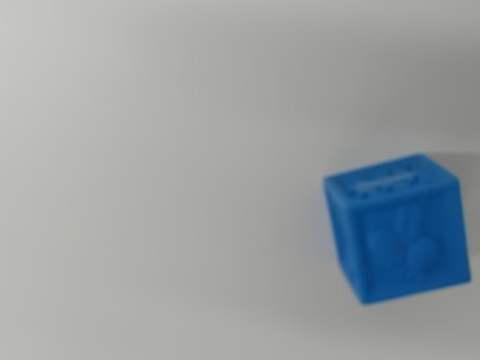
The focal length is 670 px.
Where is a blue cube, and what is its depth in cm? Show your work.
Pixel: (398, 223)
Endpoints: (386, 162), (414, 292)
Span in pixels = sqrt((414 - 386)^2 + (292 - 162)^2) = 133 px
Real span: about 7.1 cm
Distance from the camera = focal length * real span / span in pixels = 670 * 7.1 / 133 = 35.8 cm
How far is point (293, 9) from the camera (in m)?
0.342
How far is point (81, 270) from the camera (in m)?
0.384
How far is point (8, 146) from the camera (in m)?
0.362
